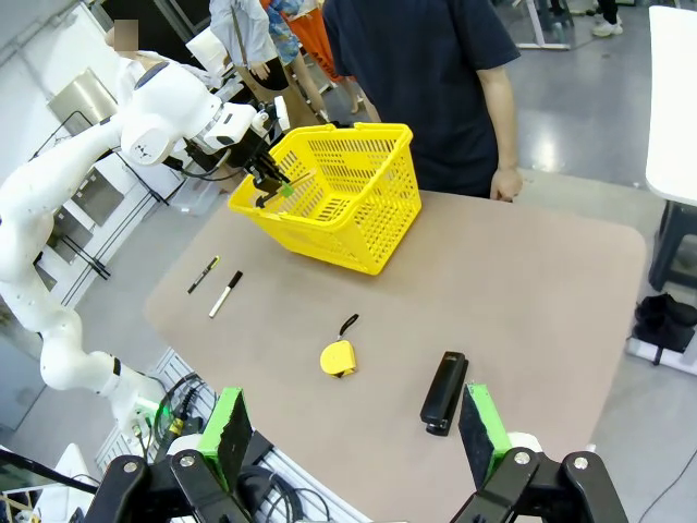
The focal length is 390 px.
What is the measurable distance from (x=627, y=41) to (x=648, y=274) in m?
2.322

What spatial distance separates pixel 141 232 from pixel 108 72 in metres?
1.801

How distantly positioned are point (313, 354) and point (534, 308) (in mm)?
393

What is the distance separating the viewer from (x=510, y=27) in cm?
311.2

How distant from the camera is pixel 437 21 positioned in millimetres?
721

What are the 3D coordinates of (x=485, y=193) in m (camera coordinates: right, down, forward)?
(0.386, -0.219, 1.065)

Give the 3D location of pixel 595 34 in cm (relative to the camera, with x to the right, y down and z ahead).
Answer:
(208.2, -200.0, 245.2)

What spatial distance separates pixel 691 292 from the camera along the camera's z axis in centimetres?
118.6

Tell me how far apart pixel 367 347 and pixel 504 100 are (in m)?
0.675

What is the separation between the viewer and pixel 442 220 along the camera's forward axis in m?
0.765

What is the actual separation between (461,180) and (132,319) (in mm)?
2851

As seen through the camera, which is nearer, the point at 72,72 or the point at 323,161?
the point at 323,161

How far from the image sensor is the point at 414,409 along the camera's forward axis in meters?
0.562

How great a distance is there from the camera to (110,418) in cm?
231.0

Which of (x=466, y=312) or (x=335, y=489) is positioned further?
(x=466, y=312)

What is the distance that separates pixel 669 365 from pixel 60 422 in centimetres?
407.4

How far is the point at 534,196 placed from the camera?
1824 millimetres

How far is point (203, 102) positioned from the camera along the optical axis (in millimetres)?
557

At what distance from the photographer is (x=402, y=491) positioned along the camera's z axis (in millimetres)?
489

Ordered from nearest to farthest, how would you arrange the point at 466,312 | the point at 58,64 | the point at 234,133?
the point at 234,133
the point at 466,312
the point at 58,64

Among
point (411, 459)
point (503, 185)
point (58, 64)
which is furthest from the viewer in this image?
point (58, 64)

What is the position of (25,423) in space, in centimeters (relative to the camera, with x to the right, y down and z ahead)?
(-338.4, 159.6, 289.9)

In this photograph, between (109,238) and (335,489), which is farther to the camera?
(109,238)
